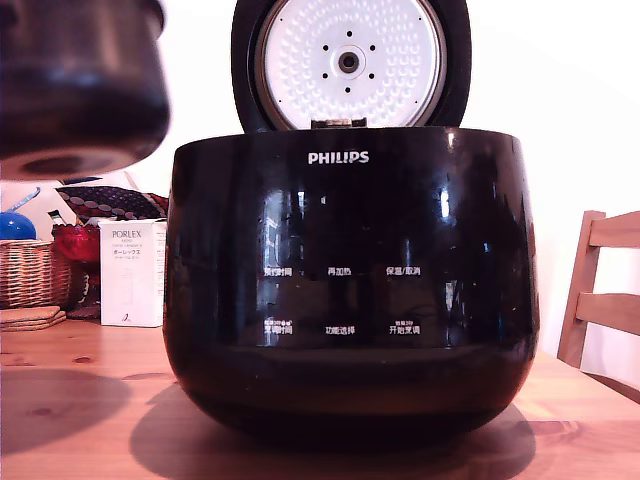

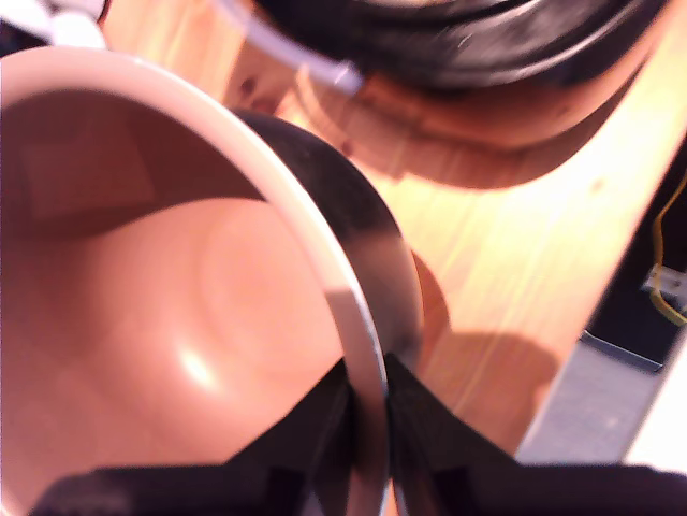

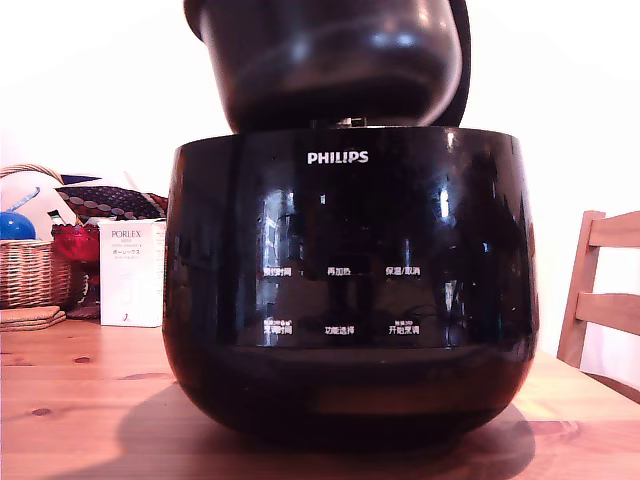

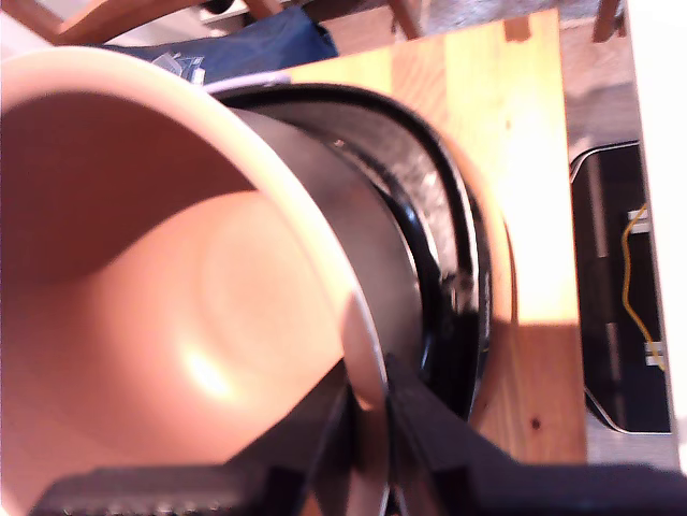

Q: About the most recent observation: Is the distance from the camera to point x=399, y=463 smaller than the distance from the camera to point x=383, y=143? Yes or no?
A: yes
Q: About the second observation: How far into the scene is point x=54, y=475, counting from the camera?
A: Looks like 16.0 cm.
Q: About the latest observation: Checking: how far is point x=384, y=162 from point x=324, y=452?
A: roughly 19.8 cm
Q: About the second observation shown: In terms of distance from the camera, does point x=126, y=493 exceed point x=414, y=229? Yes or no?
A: no
